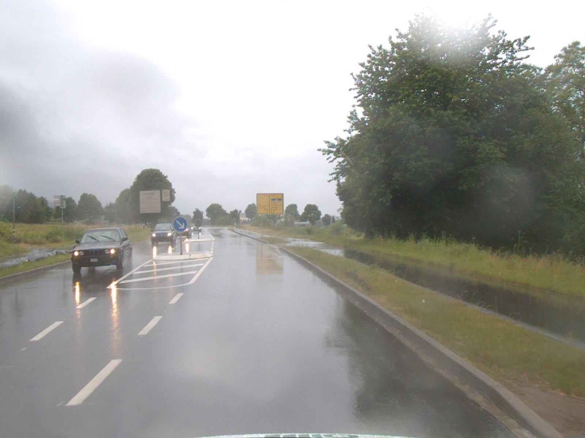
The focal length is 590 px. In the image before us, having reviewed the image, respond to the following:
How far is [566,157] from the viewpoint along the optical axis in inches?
1327

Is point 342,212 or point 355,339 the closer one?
point 355,339

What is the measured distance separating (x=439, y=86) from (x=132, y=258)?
20064 mm

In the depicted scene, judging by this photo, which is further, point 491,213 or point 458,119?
point 491,213

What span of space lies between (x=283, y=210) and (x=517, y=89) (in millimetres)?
49697

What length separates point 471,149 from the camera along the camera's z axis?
3292 cm

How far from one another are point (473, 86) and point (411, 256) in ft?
43.1

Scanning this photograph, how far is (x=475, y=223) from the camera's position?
34589 millimetres

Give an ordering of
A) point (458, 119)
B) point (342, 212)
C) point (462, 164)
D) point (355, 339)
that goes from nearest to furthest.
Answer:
point (355, 339) → point (458, 119) → point (462, 164) → point (342, 212)

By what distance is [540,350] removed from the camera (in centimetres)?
645

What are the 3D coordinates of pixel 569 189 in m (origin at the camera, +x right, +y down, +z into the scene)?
(14.27, -1.47, 30.76)

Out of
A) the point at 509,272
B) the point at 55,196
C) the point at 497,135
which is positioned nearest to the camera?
the point at 509,272

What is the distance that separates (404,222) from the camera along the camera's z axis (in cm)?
4173

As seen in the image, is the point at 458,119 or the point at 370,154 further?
the point at 370,154

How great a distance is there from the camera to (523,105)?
108ft

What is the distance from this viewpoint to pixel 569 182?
102 feet

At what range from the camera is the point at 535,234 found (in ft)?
112

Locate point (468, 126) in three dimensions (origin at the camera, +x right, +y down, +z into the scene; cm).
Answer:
(948, -477, 3192)

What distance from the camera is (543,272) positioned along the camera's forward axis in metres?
14.5

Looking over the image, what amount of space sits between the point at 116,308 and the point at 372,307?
11.8m

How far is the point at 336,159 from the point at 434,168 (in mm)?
7302

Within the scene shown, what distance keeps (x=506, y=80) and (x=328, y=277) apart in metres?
21.5

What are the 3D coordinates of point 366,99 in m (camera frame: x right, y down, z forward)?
(4.54, -7.00, 36.37)
